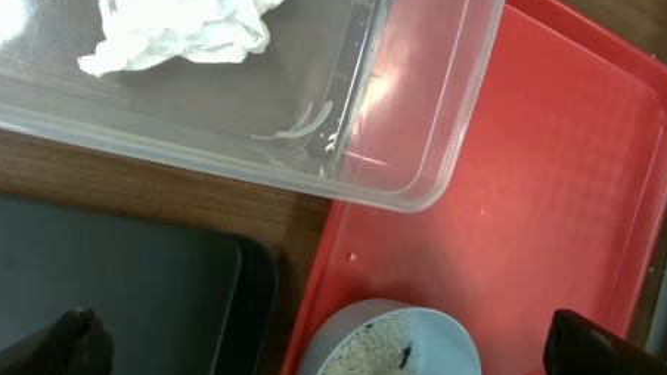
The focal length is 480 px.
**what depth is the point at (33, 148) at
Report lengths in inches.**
9.0 in

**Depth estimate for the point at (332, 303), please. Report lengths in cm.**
30.8 cm

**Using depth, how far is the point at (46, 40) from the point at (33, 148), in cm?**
5.2 cm

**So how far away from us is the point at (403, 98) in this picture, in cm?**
23.4 cm

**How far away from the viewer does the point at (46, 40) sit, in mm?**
223 mm

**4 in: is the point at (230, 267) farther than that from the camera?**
Yes

